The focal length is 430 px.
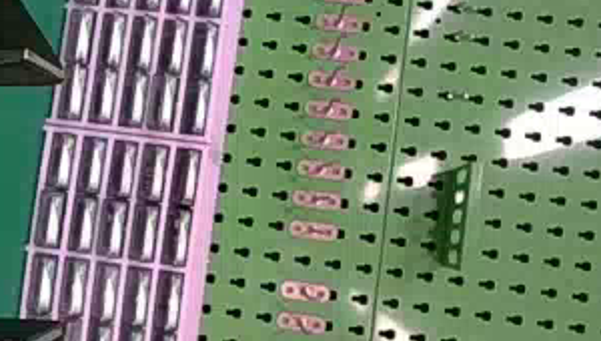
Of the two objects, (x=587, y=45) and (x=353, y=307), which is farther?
(x=587, y=45)

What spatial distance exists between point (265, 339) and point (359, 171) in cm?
31.3

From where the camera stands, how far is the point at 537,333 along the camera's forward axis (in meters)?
0.709

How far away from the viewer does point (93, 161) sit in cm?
54.0

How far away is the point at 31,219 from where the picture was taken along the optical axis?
528mm

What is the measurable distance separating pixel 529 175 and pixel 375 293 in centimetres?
31.6

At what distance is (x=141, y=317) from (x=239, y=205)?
0.245m

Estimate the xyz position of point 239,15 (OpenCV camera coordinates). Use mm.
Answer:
(-101, -252, 715)

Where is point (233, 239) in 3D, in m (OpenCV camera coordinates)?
(-0.110, 0.113, 0.694)

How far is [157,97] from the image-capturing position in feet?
1.839

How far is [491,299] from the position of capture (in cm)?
71.1

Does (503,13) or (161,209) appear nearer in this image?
(161,209)

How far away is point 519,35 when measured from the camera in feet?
2.531

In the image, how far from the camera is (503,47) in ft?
2.517

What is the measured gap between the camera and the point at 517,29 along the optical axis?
2.535ft

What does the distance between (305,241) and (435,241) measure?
0.209 m

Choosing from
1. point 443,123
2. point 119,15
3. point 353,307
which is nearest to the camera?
point 119,15

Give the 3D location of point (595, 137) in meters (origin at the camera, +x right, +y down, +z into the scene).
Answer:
(0.476, -0.052, 0.757)

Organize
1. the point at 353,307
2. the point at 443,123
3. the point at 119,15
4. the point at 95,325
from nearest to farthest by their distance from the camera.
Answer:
1. the point at 95,325
2. the point at 119,15
3. the point at 353,307
4. the point at 443,123

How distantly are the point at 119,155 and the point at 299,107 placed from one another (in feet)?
1.009

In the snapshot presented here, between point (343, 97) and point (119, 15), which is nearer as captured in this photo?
point (119, 15)

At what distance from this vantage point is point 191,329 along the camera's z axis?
602mm

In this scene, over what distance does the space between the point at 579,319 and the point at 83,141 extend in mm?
797
